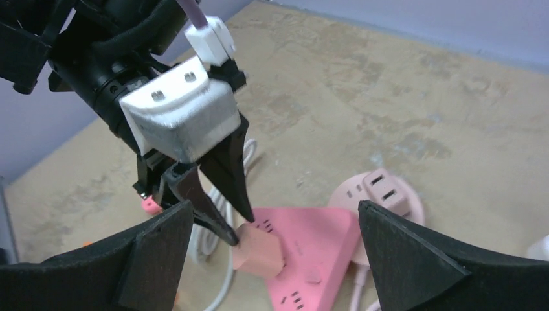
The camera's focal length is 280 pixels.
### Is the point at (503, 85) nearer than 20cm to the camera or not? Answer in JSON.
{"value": false}

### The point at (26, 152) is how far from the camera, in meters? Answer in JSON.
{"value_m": 0.568}

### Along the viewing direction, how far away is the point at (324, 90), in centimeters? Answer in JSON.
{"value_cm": 47.1}

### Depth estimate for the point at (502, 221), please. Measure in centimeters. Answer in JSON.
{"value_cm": 29.0}

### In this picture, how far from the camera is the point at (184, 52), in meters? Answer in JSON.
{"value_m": 0.672}

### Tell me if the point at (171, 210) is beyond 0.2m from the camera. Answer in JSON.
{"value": false}

